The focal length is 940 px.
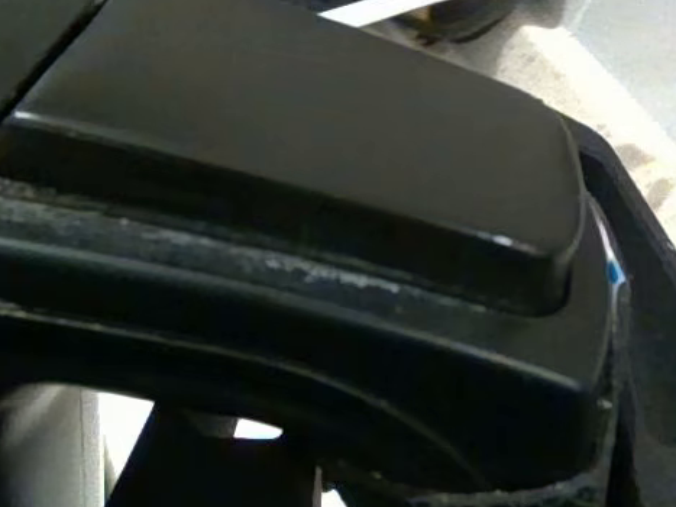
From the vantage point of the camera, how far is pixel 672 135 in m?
0.406

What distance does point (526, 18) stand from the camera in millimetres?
466

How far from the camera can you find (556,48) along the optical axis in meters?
0.450

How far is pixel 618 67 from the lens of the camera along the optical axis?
1.401 feet

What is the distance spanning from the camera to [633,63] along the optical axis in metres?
0.420

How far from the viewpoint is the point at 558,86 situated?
438 millimetres
